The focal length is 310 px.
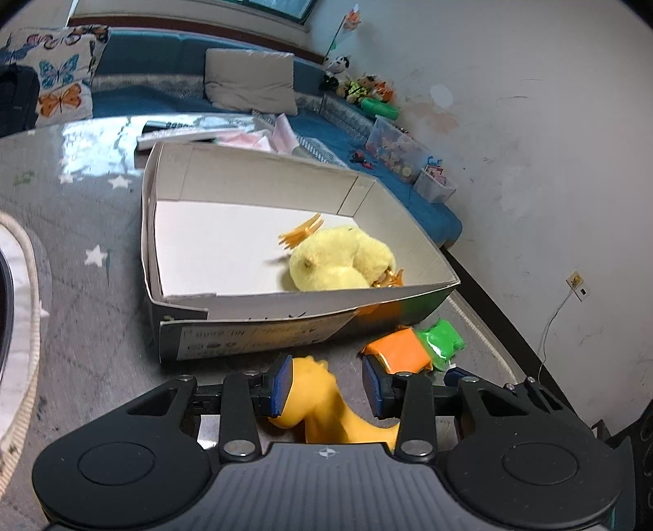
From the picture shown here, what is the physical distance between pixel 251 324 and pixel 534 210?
1.83 meters

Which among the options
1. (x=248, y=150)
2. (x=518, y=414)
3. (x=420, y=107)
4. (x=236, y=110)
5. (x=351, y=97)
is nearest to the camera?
(x=518, y=414)

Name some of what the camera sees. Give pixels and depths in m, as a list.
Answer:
- mat [90,294]: 0.182 m
- orange packet [398,351]: 0.263 m
- green packet [443,337]: 0.304 m
- orange toy [327,404]: 0.155 m
- plush chick [343,262]: 0.257 m
- box [261,317]: 0.164 m

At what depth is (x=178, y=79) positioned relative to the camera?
1.28 m

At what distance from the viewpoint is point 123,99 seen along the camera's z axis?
3.350 ft

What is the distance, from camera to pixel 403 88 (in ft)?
5.73

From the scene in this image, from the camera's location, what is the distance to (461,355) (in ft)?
1.13

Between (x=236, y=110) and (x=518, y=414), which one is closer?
(x=518, y=414)

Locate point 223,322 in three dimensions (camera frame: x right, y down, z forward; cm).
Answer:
(-5.5, 1.8, 15.2)

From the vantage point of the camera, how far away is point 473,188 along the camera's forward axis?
165.9cm

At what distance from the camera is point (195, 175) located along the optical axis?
10.75 inches

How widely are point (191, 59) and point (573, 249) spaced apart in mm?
2435

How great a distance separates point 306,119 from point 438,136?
2.857 feet

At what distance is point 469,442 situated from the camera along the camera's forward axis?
59 mm

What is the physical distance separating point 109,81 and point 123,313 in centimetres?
169.8

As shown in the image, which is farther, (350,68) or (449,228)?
(350,68)

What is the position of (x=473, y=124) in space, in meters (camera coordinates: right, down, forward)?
(0.891, -1.007, 1.528)

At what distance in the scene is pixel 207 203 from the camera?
0.30 metres
